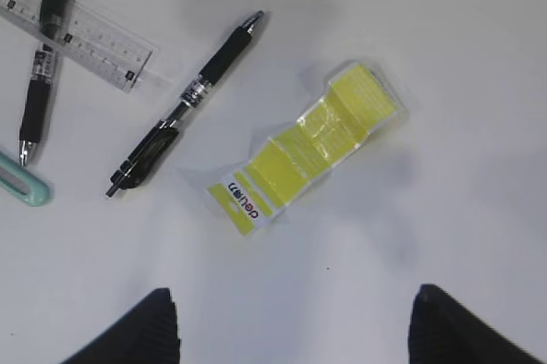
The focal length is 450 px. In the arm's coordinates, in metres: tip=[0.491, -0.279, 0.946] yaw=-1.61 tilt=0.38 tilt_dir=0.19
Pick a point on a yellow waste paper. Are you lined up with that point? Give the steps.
Yellow waste paper: at (358, 105)
Going straight down, the gripper lands at: (309, 231)
Gap right in the image: about 0.028 m
Gap up in the image: about 0.073 m
Image right, in the arm's axes = (cos(yaw), sin(yaw)) = (cos(-1.61), sin(-1.61)) = (-0.039, -0.999)
Image up, in the arm's axes = (-sin(yaw), cos(yaw)) = (0.999, -0.039)
Move = gap right * image right + gap up * image up = 0.028 * (-0.039, -0.999) + 0.073 * (0.999, -0.039) = (0.072, -0.031) m
Target = tip + move = (0.491, -0.279) + (0.072, -0.031) = (0.563, -0.310) m
Distance to move = sqrt(0.072^2 + (-0.031)^2) = 0.078 m
Lined up (within 0.02 m)? 0.078 >= 0.02, so no
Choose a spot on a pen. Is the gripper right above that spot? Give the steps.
Pen: at (141, 162)
Going straight down, the gripper lands at: (309, 231)
Gap right in the image: about -0.103 m
Gap up in the image: about 0.042 m
Image right, in the arm's axes = (cos(yaw), sin(yaw)) = (cos(-1.61), sin(-1.61)) = (-0.039, -0.999)
Image up, in the arm's axes = (-sin(yaw), cos(yaw)) = (0.999, -0.039)
Move = gap right * image right + gap up * image up = -0.103 * (-0.039, -0.999) + 0.042 * (0.999, -0.039) = (0.046, 0.101) m
Target = tip + move = (0.491, -0.279) + (0.046, 0.101) = (0.537, -0.178) m
Distance to move = sqrt(0.046^2 + 0.101^2) = 0.111 m
Lined up (within 0.02 m)? 0.111 >= 0.02, so no
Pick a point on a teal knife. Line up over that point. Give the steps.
Teal knife: at (14, 179)
Going straight down, the gripper lands at: (309, 231)
Gap right in the image: about -0.185 m
Gap up in the image: about 0.032 m
Image right, in the arm's axes = (cos(yaw), sin(yaw)) = (cos(-1.61), sin(-1.61)) = (-0.039, -0.999)
Image up, in the arm's axes = (-sin(yaw), cos(yaw)) = (0.999, -0.039)
Move = gap right * image right + gap up * image up = -0.185 * (-0.039, -0.999) + 0.032 * (0.999, -0.039) = (0.039, 0.184) m
Target = tip + move = (0.491, -0.279) + (0.039, 0.184) = (0.530, -0.095) m
Distance to move = sqrt(0.039^2 + 0.184^2) = 0.188 m
Lined up already (within 0.02 m)? 0.188 >= 0.02, so no
